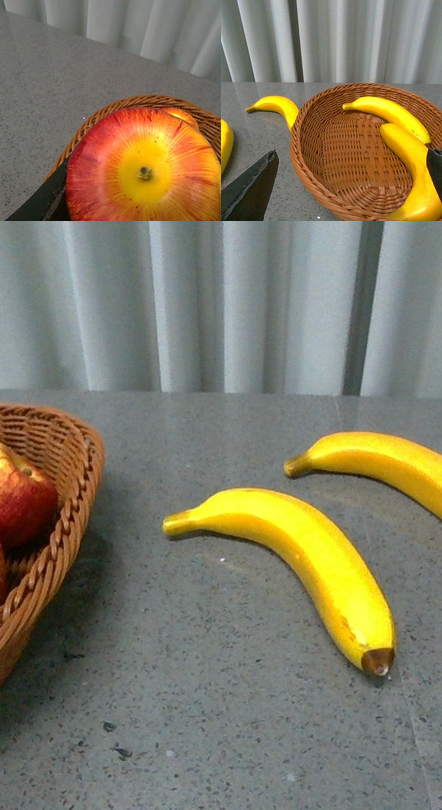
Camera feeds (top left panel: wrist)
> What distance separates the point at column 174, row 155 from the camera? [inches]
About 2.7in from the camera.
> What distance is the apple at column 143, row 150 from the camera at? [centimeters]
Looks like 7.0cm.
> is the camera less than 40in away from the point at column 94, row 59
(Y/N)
Y
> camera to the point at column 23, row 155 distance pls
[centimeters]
That's 27.1cm.
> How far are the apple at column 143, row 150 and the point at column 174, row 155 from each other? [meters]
It's about 0.011m.
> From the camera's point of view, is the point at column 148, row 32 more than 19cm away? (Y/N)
Y
